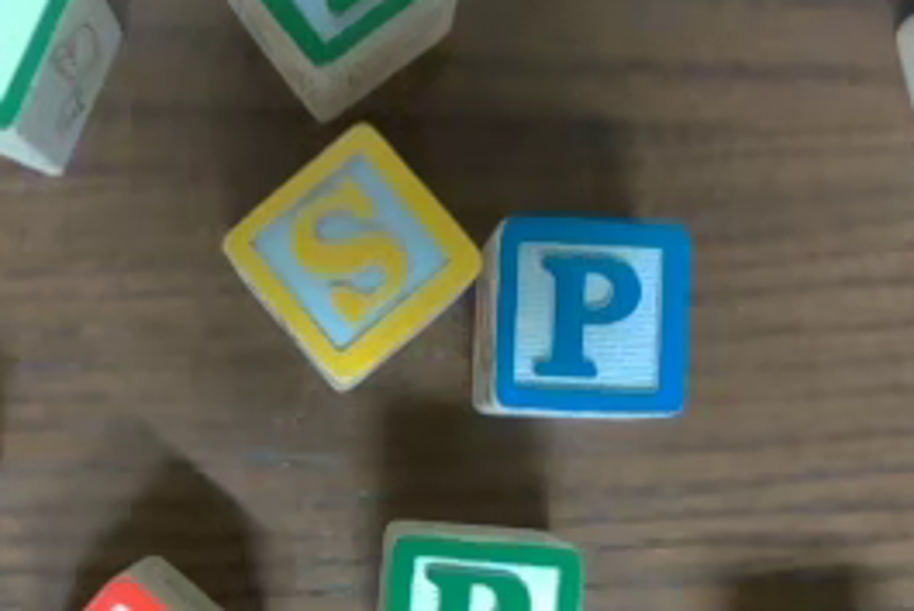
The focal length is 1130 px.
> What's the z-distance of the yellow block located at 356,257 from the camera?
~174 mm
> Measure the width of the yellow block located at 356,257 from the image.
~31 mm
